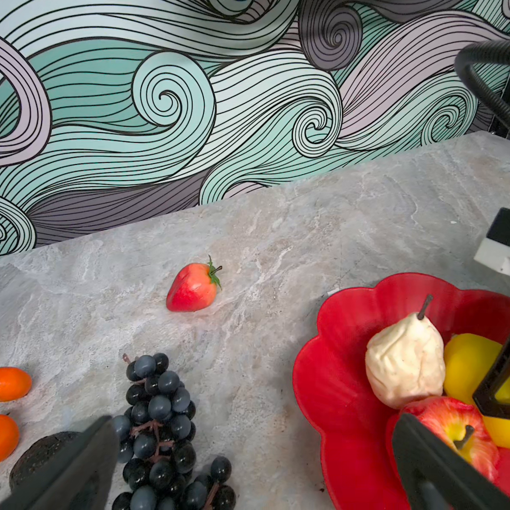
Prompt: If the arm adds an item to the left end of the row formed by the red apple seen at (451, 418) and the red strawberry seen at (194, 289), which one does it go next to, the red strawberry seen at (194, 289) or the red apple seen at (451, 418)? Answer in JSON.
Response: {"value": "the red strawberry"}

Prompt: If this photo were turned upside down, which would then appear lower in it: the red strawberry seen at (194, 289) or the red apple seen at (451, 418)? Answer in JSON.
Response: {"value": "the red strawberry"}

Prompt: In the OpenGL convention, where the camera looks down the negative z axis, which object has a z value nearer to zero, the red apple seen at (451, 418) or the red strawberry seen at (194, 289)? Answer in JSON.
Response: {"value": "the red apple"}

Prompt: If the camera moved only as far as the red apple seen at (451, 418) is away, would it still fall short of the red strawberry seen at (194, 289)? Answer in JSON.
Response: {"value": "yes"}

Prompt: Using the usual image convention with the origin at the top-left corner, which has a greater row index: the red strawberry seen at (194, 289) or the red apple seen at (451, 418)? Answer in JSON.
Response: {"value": "the red apple"}

